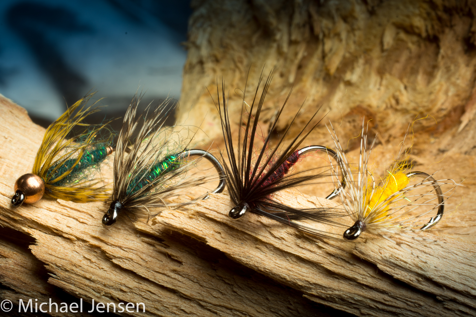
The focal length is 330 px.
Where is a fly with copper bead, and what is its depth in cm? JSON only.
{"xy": [67, 159], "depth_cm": 3.7}
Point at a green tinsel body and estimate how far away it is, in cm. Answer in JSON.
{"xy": [79, 167], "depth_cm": 3.8}
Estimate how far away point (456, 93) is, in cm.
5.1
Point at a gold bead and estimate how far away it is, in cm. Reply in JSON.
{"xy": [30, 187], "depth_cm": 3.3}
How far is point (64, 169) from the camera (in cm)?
3.7
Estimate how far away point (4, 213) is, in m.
0.03
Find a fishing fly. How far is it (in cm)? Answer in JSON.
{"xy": [269, 166], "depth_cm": 3.5}
